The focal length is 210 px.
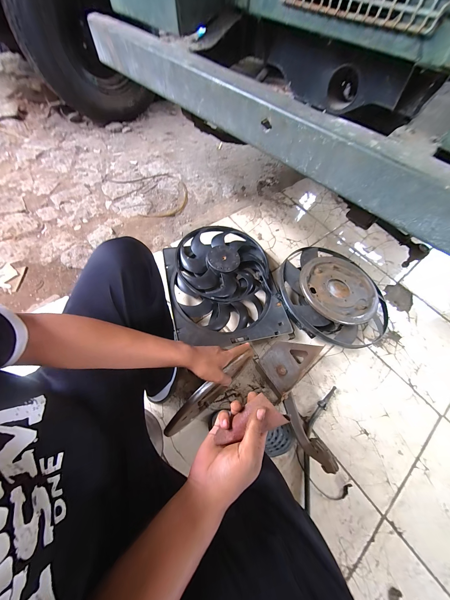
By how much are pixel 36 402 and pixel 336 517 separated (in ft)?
2.606

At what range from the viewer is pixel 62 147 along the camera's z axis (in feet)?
3.776

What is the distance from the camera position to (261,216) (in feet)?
3.602

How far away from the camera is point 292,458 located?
2.131ft

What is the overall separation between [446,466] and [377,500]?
0.827ft

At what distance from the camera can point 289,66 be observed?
626 millimetres

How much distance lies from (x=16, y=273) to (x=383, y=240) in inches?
64.36

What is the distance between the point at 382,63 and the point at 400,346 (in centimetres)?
86.6

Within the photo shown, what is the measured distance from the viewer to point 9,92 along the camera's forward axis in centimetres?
133.1

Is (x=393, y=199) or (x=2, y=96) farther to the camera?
(x=2, y=96)

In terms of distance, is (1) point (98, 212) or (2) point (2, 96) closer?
(1) point (98, 212)

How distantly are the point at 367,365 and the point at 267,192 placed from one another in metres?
0.993

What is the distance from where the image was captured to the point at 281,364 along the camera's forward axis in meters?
0.703

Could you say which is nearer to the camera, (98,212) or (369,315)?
(369,315)

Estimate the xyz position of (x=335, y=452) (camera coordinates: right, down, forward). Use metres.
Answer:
(0.343, 0.476, 0.652)

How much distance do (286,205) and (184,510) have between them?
1.236 metres

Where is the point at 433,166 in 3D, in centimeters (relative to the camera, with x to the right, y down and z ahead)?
(37.2, -23.8, 37.3)

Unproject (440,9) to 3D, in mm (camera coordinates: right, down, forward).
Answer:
(392, -529, 380)

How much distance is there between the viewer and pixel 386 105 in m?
0.544

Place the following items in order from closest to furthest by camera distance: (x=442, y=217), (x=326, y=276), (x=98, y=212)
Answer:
(x=442, y=217) < (x=326, y=276) < (x=98, y=212)

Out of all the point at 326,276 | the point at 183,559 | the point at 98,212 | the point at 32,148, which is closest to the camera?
the point at 183,559

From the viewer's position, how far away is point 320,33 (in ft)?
1.673

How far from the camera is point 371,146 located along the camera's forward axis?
39.3 cm
